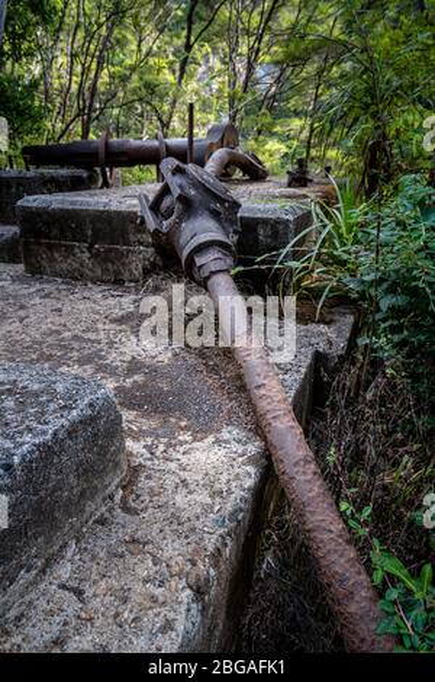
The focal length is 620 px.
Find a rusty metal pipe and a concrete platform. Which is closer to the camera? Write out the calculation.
Rusty metal pipe: at (289, 450), depth ≈ 136.5 cm
Concrete platform: at (128, 243), depth ≈ 227.2 cm
Compare the depths: 136.5 < 227.2
Closer: rusty metal pipe
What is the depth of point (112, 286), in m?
2.31
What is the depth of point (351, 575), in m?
1.23
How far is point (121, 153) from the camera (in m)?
3.18
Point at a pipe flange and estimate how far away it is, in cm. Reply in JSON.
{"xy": [102, 161], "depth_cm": 317.4}
